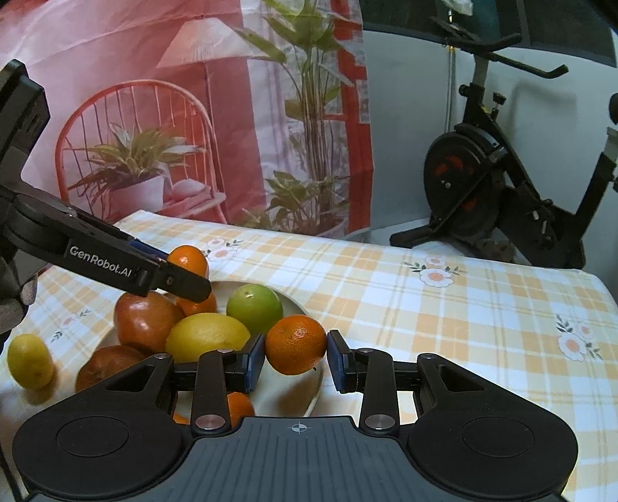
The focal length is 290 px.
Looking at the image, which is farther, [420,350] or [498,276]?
[498,276]

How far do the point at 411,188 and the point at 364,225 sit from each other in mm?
534

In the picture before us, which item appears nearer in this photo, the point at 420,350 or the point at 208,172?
the point at 420,350

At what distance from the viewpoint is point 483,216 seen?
95.8 centimetres

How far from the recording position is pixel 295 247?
37.0cm

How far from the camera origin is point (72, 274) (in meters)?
0.376

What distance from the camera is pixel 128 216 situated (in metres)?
0.575

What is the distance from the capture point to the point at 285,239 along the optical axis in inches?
15.49

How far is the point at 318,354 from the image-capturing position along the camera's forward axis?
5.19 inches

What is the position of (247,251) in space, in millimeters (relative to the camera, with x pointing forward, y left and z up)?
(373, 64, 24)

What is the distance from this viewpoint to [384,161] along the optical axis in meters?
1.226

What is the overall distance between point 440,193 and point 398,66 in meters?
0.620

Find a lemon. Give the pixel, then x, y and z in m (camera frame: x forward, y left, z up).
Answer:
(208, 340), at (0.168, 0.054, -0.043)

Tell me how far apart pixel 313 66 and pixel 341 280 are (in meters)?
0.670

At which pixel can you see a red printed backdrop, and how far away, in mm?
[173,116], 558 mm

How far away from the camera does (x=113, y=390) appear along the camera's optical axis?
60mm

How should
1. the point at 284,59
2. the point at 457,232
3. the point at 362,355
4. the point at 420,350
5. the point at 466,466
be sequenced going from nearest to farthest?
the point at 466,466, the point at 362,355, the point at 420,350, the point at 284,59, the point at 457,232

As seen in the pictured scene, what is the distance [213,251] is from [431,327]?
11.35 inches

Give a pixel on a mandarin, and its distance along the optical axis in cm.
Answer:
(295, 344), 12.9 cm

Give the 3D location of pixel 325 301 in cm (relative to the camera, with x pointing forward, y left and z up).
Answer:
(27.4, -2.8, -3.0)
